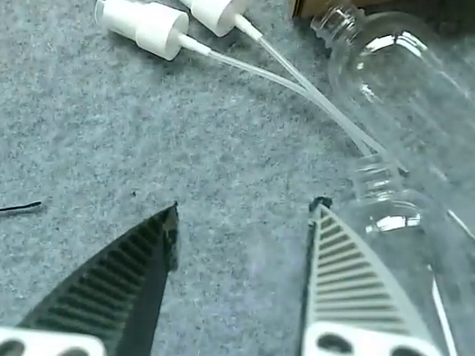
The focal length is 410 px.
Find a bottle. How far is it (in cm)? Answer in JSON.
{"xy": [402, 86], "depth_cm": 17.8}
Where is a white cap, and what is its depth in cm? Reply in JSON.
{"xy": [155, 24], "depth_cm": 18.3}
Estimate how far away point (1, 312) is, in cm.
20.4
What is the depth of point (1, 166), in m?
0.210
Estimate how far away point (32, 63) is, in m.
0.212
